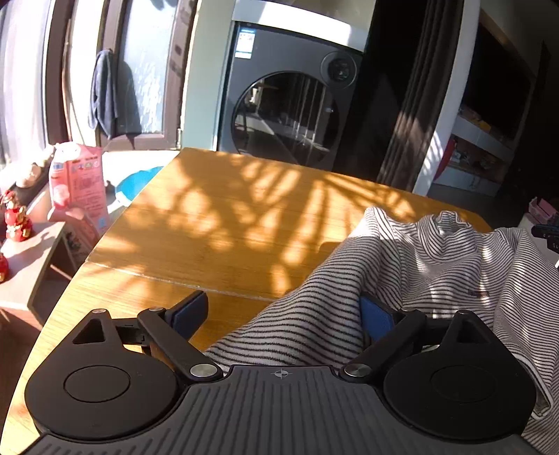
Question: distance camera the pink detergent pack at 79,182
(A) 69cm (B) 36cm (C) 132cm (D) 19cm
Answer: A

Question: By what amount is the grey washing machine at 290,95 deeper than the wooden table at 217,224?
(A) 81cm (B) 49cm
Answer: A

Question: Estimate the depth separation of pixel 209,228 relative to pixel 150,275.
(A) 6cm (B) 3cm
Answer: A

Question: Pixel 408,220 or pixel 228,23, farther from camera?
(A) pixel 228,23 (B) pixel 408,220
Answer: A

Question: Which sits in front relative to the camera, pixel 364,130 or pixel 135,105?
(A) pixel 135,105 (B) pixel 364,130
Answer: A

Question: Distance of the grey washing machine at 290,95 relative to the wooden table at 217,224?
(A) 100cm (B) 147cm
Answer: A

